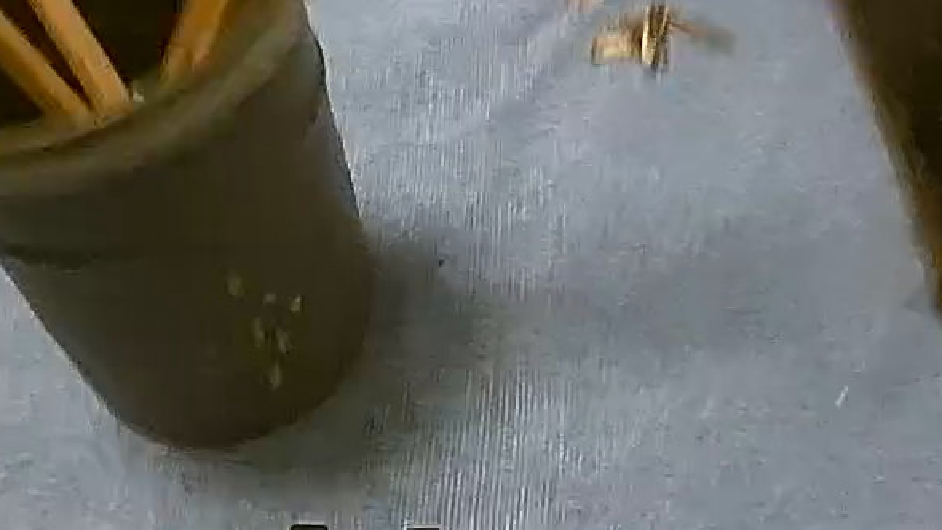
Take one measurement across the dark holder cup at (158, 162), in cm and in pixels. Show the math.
Real span ≈ 7.1 cm
Endpoints: (11, 280), (314, 38)
Span in pixels = sqrt((314 - 11)^2 + (280 - 38)^2) = 388 px
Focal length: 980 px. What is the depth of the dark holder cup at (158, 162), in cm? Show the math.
Depth = focal length * real span / span in pixels = 980 * 7.1 / 388 = 17.9 cm
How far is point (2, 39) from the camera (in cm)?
18.0
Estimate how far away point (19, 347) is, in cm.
24.7
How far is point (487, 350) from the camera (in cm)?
22.2
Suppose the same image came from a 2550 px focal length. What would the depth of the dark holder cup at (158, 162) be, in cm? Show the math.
Depth = focal length * real span / span in pixels = 2550 * 7.1 / 388 = 46.7 cm
